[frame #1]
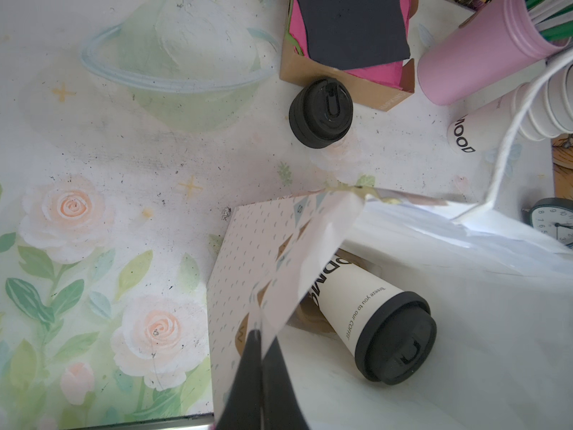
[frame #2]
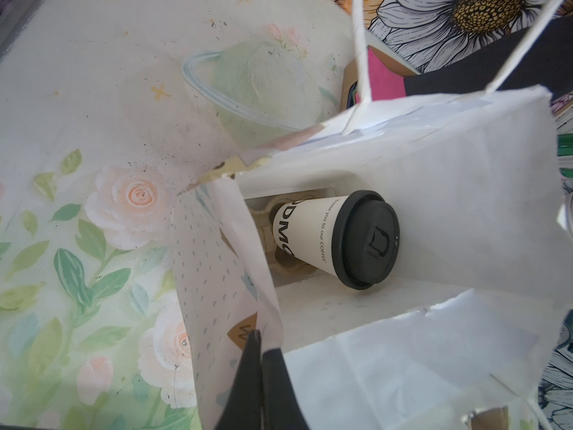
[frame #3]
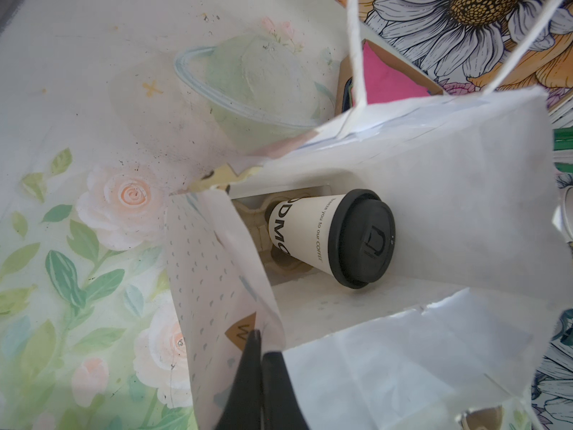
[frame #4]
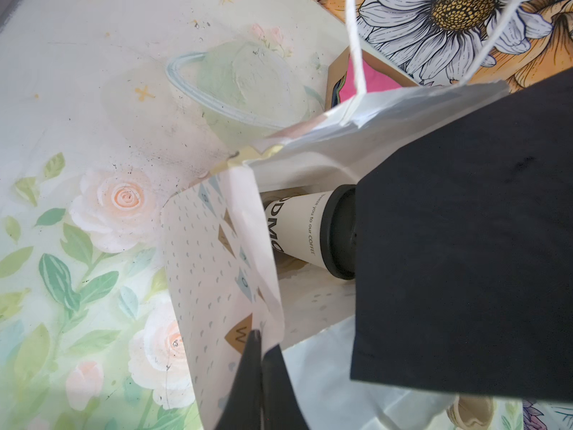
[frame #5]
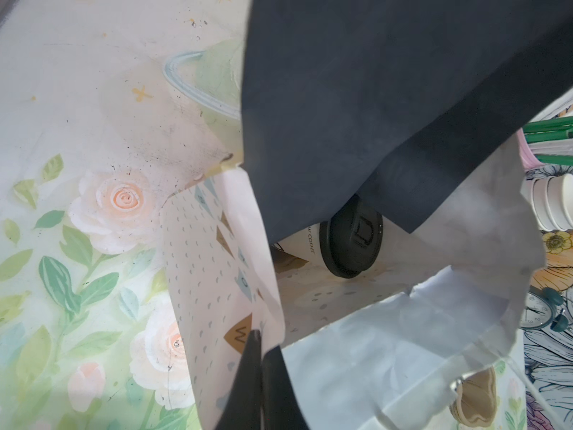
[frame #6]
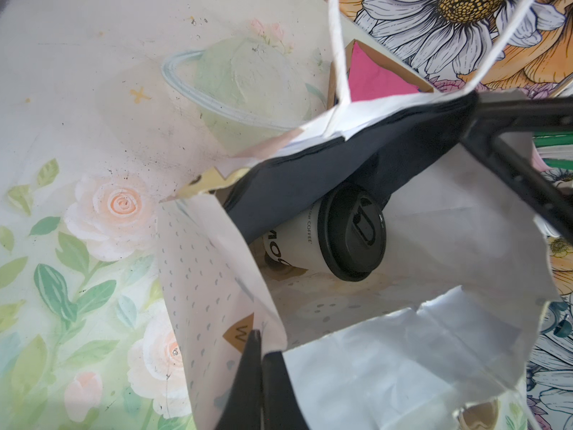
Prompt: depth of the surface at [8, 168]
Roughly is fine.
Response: 215 mm.

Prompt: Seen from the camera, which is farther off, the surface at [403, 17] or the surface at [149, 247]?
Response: The surface at [403, 17].

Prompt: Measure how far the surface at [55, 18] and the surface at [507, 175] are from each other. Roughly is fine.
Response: 443 mm.

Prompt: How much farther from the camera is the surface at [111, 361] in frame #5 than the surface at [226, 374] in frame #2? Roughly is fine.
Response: 151 mm.

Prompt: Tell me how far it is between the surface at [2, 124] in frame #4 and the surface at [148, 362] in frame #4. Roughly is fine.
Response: 286 mm.

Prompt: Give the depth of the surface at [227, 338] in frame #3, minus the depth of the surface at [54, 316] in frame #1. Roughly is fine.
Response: -148 mm.

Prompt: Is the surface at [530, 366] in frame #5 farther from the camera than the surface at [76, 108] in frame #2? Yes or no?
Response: Yes.

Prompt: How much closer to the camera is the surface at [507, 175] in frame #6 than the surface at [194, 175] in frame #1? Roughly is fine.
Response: 180 mm.

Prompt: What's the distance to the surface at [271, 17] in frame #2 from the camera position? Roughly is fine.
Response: 398 mm.

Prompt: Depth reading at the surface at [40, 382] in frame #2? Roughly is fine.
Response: 215 mm.

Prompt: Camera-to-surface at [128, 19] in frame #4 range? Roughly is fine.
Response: 296 mm.

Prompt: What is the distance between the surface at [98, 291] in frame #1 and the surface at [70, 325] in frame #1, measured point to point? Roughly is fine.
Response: 43 mm.

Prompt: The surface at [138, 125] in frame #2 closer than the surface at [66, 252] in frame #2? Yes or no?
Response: No.

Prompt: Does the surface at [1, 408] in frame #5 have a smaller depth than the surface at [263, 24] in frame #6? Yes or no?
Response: Yes.

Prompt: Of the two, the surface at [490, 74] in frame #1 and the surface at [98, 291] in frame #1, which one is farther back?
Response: The surface at [490, 74] in frame #1.

